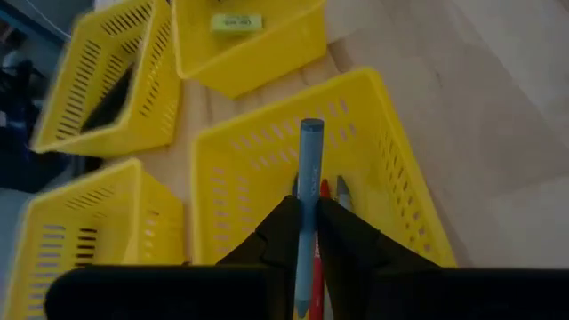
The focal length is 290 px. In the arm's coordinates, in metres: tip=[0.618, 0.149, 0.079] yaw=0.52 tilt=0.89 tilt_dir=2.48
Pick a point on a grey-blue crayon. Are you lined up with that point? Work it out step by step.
Grey-blue crayon: at (309, 181)
Going straight down, the gripper lands at: (358, 245)
Offset right in the picture ≈ 0.003 m
Offset up in the picture ≈ 0.007 m
Picture right, in the arm's axes = (cos(yaw), sin(yaw)) = (cos(0.52), sin(0.52)) = (0.868, 0.497)
Picture up, in the arm's axes = (-sin(yaw), cos(yaw)) = (-0.497, 0.868)
Move = offset right * picture right + offset up * picture up = 0.003 * (0.868, 0.497) + 0.007 * (-0.497, 0.868) = (-0.001, 0.008) m
Target = tip + move = (0.618, 0.149) + (-0.001, 0.008) = (0.617, 0.157) m
Distance to move = sqrt((-0.001)^2 + 0.008^2) = 0.008 m
Lined up (within 0.02 m)? 0.008 < 0.02, so yes
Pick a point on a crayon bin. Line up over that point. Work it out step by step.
Crayon bin: at (404, 192)
Going straight down, the gripper lands at: (358, 245)
Offset right in the picture ≈ 0.032 m
Offset up in the picture ≈ 0.016 m
Picture right, in the arm's axes = (cos(yaw), sin(yaw)) = (cos(0.52), sin(0.52)) = (0.868, 0.497)
Picture up, in the arm's axes = (-sin(yaw), cos(yaw)) = (-0.497, 0.868)
Move = offset right * picture right + offset up * picture up = 0.032 * (0.868, 0.497) + 0.016 * (-0.497, 0.868) = (0.020, 0.030) m
Target = tip + move = (0.618, 0.149) + (0.020, 0.030) = (0.638, 0.179) m
Distance to move = sqrt(0.020^2 + 0.030^2) = 0.036 m
Lined up before moving (within 0.02 m)? 0.036 >= 0.02, so no
